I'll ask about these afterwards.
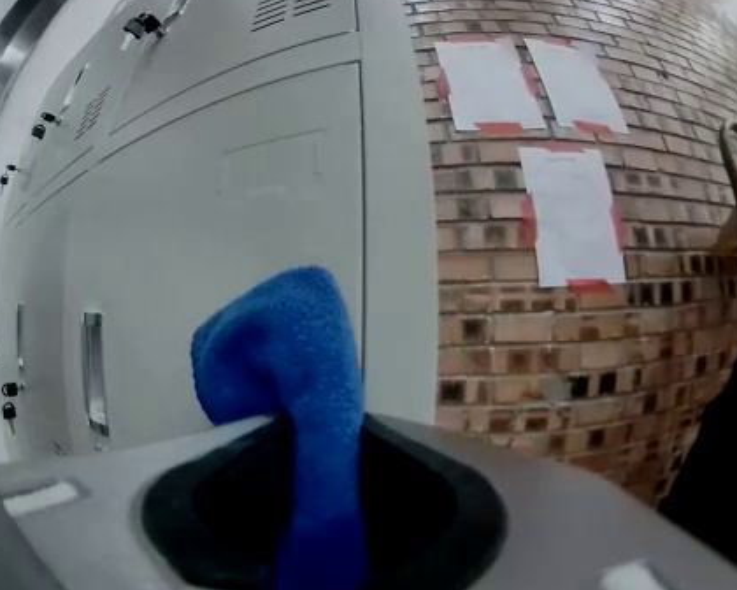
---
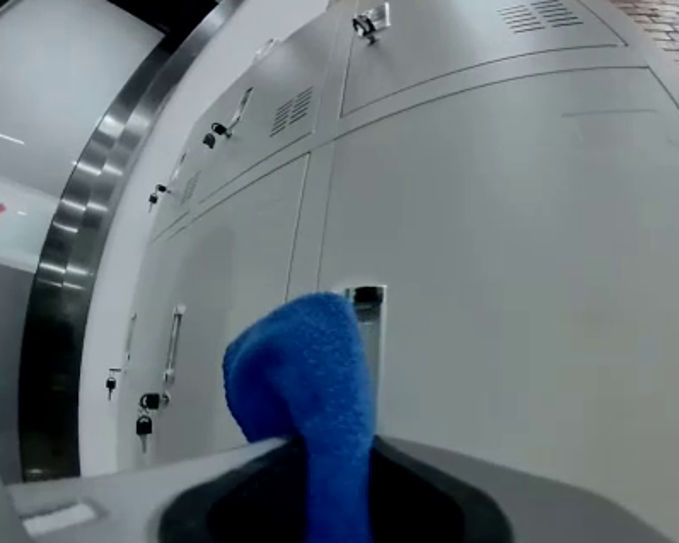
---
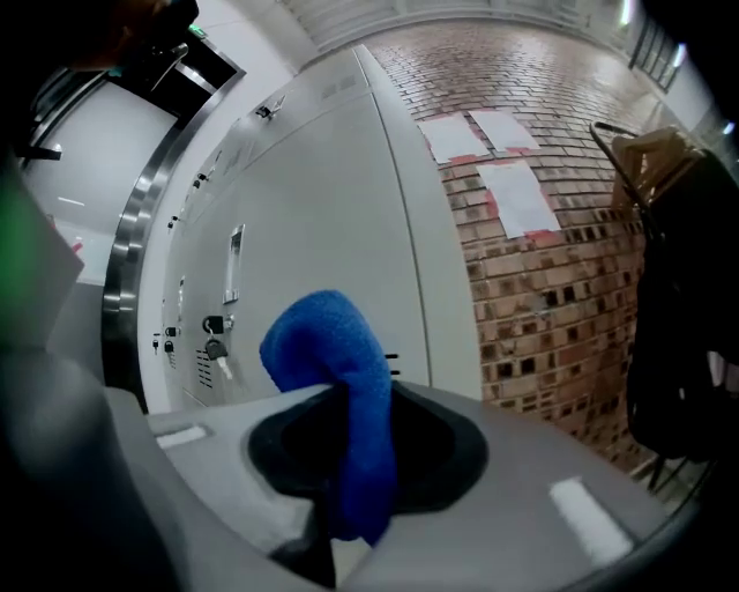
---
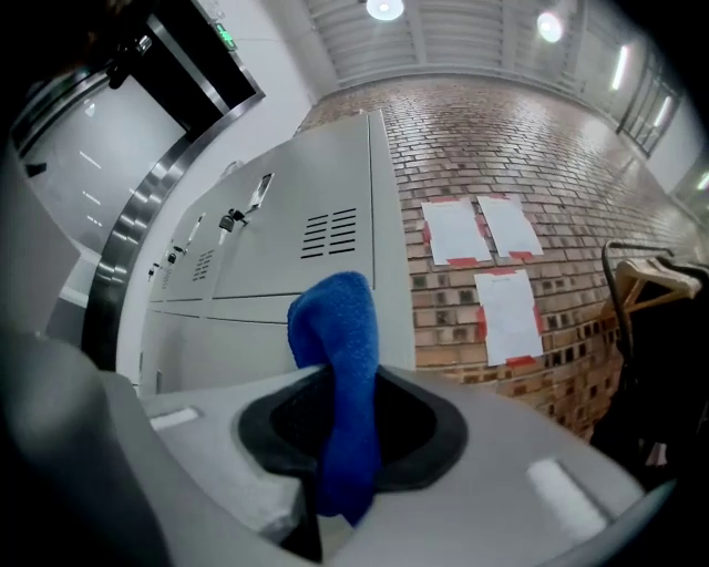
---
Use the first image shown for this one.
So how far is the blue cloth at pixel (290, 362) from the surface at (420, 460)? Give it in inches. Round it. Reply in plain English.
The distance is about 2 inches.
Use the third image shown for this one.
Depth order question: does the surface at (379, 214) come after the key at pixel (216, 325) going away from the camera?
no
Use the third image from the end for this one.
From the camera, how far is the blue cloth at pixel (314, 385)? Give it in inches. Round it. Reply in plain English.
4 inches or so.
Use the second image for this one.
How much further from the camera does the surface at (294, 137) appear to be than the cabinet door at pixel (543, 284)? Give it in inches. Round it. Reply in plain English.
by 7 inches
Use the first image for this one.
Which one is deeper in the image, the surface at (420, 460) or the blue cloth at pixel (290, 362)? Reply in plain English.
My answer is the blue cloth at pixel (290, 362).
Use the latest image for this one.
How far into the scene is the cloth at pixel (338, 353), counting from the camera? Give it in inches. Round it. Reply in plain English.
4 inches from the camera.
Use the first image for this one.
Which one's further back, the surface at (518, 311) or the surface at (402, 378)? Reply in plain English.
I'd go with the surface at (518, 311).
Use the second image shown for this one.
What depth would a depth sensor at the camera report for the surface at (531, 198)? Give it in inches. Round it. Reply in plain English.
The surface at (531, 198) sits about 5 inches away.
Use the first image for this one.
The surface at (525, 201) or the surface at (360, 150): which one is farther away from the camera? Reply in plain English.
The surface at (525, 201) is the farther one.
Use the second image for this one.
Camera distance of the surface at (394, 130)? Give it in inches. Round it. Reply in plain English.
Its depth is about 8 inches.
